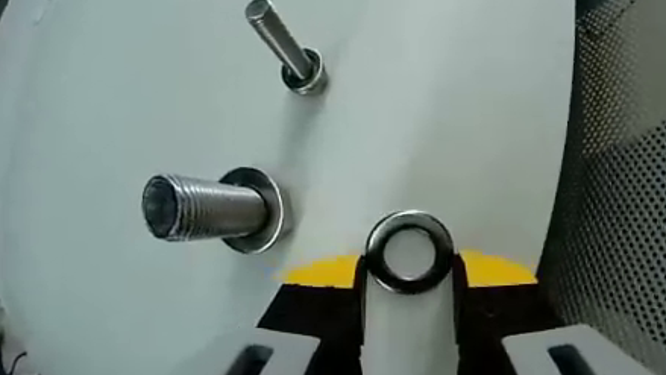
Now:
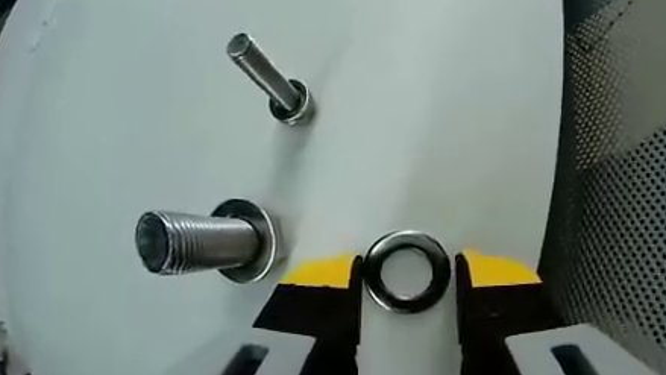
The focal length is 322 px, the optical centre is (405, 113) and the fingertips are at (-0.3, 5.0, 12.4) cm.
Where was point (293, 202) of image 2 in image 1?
[301, 173]
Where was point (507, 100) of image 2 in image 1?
[516, 86]
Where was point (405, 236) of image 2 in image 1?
[409, 216]
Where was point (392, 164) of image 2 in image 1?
[400, 141]
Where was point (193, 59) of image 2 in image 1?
[204, 31]
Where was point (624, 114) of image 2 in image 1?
[629, 105]
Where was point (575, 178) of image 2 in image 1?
[580, 170]
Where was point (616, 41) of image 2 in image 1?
[625, 31]
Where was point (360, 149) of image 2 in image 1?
[370, 123]
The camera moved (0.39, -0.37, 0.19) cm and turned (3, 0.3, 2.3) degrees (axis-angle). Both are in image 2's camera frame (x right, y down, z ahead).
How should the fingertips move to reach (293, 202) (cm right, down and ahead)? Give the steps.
Match in image 1: (301, 173)
Lens distortion: small
With the camera's turn undone = (301, 173) rotated by (-3, -0.3, -2.3) degrees = (301, 195)
Parallax in x = 301 − 293 = 8 px, too small to triangulate
Depth ≈ 13.3 cm
Right of the camera ≈ -5.0 cm
Down from the camera ≈ 4.0 cm
From the fingertips = (right, down, depth) − fingertips = (-5.0, 4.0, 13.3) − (-0.3, 5.0, 12.4) = (-4.7, -1.0, 0.9) cm
Between the fingers? maybe
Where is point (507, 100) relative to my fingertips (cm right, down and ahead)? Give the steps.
Match in image 1: (516, 86)
Lens distortion: small
With the camera's turn undone = (516, 86) rotated by (-3, -0.3, -2.3) degrees = (513, 99)
Parallax in x = 513 − 507 = 6 px, too small to triangulate
Depth ≈ 14.6 cm
Right of the camera ≈ 4.8 cm
Down from the camera ≈ -0.6 cm
From the fingertips = (right, down, depth) − fingertips = (4.8, -0.6, 14.6) − (-0.3, 5.0, 12.4) = (5.1, -5.6, 2.2) cm
Between the fingers? no
